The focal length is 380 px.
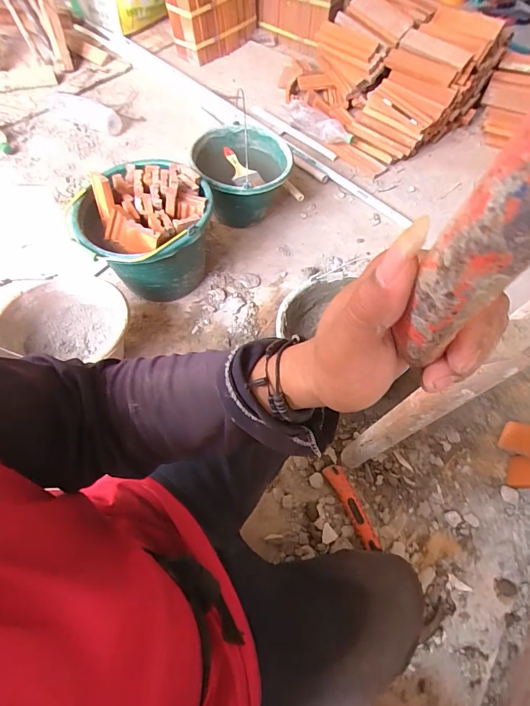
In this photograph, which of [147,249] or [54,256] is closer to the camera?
[147,249]

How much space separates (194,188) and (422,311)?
2.671 ft

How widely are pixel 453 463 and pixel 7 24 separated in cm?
237.7

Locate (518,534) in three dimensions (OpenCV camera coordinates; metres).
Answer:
(0.484, 0.347, 0.729)

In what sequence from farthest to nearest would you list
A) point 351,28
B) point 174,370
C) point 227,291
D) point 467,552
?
point 351,28, point 227,291, point 467,552, point 174,370

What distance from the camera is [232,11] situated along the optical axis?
1454 millimetres

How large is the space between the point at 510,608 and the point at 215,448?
70.4 centimetres

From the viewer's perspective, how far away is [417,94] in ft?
4.158

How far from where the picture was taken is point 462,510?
75.1 cm

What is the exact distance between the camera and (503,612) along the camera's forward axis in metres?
0.671

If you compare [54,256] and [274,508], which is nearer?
[274,508]

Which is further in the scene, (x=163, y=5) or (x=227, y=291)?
(x=163, y=5)

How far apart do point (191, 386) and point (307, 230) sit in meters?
0.938

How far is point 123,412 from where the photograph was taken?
0.994ft

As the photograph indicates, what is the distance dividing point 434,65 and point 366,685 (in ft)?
5.211

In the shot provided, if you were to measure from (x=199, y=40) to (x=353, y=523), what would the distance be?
5.554 feet

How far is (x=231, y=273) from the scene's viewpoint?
3.355 feet

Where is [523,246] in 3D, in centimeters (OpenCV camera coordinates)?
(6.6, -2.7, 9.8)

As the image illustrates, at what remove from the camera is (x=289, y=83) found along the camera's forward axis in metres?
1.390

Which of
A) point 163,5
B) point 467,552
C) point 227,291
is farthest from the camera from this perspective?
point 163,5

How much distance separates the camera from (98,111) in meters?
1.250

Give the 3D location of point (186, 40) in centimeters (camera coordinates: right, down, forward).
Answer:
(-29.1, -115.2, 141.1)

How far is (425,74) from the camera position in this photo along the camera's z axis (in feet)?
4.074
